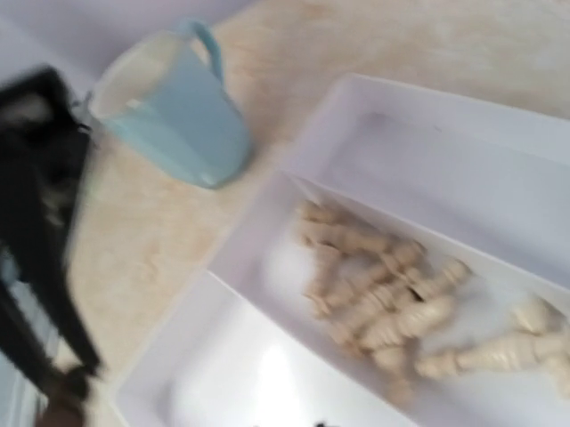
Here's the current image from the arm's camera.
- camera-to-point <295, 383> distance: 0.244 meters
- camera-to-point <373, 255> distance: 0.256 meters
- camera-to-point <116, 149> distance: 0.501 meters
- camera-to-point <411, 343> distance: 0.220 meters
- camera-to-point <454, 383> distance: 0.201 meters
